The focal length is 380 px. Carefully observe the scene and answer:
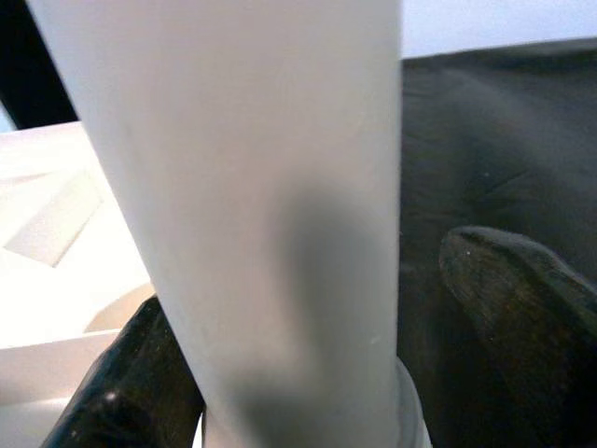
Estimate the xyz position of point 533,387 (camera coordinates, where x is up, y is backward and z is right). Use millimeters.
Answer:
(-29, -66, 41)

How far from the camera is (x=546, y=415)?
0.062 metres

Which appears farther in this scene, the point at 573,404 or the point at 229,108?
the point at 573,404

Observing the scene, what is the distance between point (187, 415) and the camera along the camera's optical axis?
0.066 m

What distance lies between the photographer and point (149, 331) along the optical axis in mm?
64

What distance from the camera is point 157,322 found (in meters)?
0.065

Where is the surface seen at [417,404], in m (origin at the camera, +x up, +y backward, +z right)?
(-0.040, -0.081, 0.026)

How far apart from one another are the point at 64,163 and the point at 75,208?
6.4 cm

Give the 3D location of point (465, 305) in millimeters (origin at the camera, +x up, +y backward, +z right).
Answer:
(-20, -86, 38)

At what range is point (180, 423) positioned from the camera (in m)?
0.064

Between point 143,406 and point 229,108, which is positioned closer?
point 229,108

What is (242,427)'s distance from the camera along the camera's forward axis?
6.3cm

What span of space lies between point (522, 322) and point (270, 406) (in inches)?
1.83

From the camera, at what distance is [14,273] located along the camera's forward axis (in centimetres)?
21.1

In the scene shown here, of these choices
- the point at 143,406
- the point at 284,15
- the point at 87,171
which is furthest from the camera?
the point at 87,171

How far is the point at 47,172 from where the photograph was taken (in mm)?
298

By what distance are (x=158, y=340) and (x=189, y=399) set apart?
1.3 centimetres

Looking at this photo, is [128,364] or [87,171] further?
[87,171]

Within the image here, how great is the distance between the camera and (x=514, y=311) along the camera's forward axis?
6.9cm

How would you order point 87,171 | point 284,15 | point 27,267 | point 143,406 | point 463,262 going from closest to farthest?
1. point 284,15
2. point 143,406
3. point 463,262
4. point 27,267
5. point 87,171

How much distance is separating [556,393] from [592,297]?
0.017 m

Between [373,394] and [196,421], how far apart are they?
0.034 metres

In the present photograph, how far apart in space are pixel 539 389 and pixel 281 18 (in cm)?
7.0
